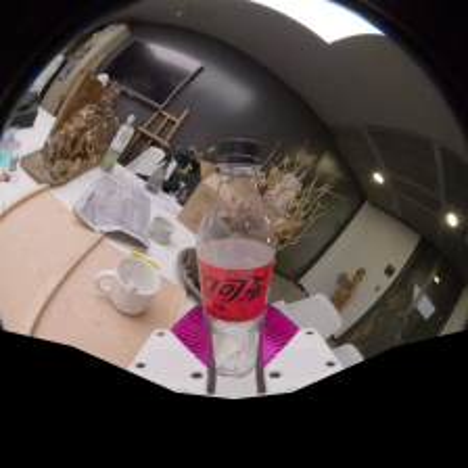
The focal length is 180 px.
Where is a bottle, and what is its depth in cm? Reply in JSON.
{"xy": [235, 237], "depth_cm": 9.1}
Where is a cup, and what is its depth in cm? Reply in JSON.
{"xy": [134, 297], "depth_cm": 25.8}
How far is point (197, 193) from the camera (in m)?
0.781
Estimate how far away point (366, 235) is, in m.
3.117
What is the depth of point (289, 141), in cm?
239.8
